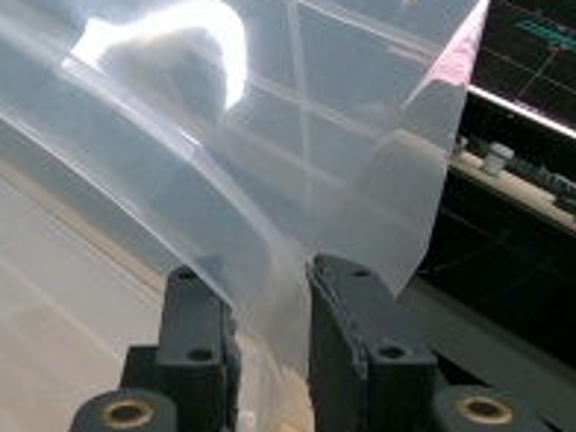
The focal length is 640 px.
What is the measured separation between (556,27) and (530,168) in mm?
322

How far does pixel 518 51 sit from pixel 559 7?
4.57 inches

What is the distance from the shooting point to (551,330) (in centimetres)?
182.2

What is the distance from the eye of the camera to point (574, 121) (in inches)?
59.80

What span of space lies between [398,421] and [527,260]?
1862 millimetres

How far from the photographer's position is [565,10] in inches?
58.98

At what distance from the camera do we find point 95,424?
0.063 meters

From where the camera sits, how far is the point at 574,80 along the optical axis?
1509mm

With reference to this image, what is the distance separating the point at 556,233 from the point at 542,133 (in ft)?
1.993

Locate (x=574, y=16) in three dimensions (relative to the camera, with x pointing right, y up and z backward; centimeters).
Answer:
(61.3, 42.9, -149.4)

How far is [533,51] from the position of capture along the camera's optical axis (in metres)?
1.533

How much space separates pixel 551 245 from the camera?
1.035 metres

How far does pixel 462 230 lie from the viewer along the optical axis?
6.133 feet

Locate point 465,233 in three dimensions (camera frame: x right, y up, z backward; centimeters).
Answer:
(49.4, -5.4, -187.1)

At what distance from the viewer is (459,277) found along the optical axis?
1.889 metres

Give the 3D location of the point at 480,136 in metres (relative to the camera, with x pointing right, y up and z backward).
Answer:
(0.464, 0.190, -1.645)
